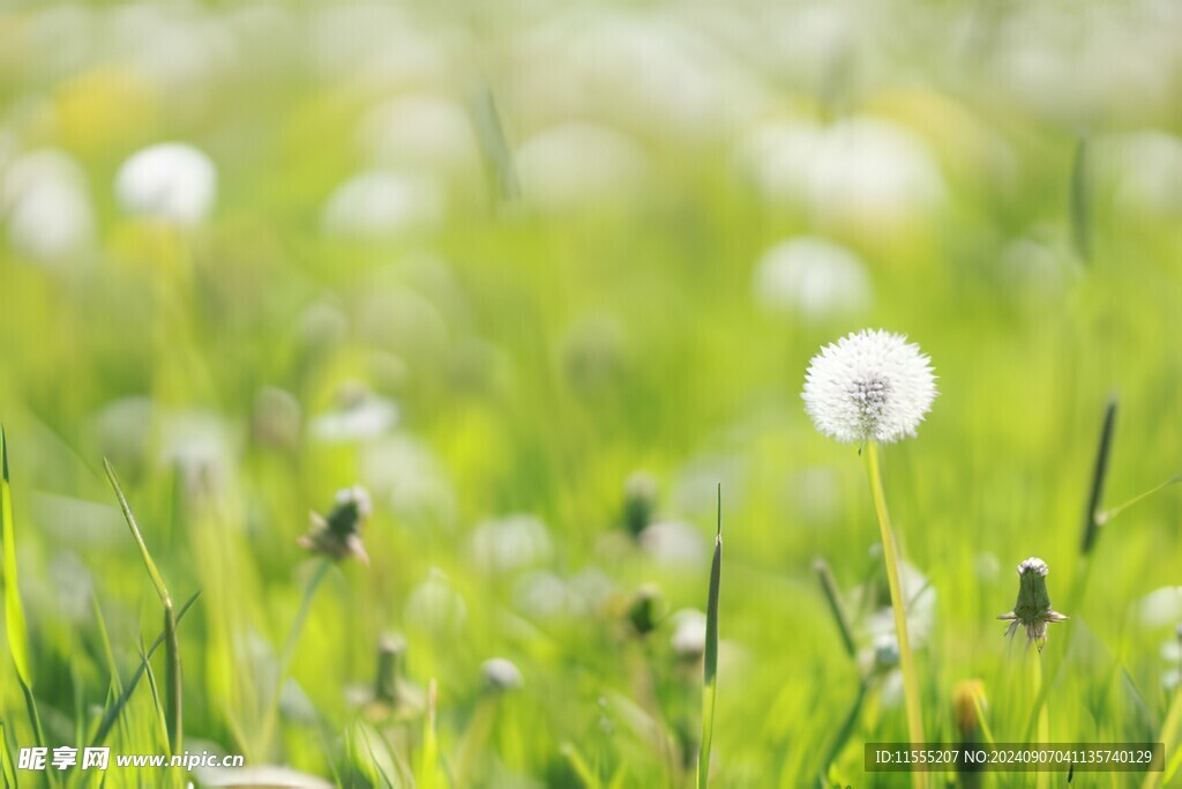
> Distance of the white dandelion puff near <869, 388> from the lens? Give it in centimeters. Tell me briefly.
The white dandelion puff near <869, 388> is at a depth of 61.2 centimeters.
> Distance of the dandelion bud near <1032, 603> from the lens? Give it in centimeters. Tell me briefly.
The dandelion bud near <1032, 603> is at a depth of 61.5 centimeters.
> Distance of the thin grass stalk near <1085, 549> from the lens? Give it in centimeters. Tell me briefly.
The thin grass stalk near <1085, 549> is at a depth of 68.6 centimeters.
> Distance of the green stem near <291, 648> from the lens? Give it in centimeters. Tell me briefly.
The green stem near <291, 648> is at a depth of 69.8 centimeters.
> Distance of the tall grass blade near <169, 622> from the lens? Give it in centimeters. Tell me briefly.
The tall grass blade near <169, 622> is at a depth of 61.8 centimeters.
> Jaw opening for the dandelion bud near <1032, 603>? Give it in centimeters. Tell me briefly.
The dandelion bud near <1032, 603> is approximately 2.2 centimeters in width.
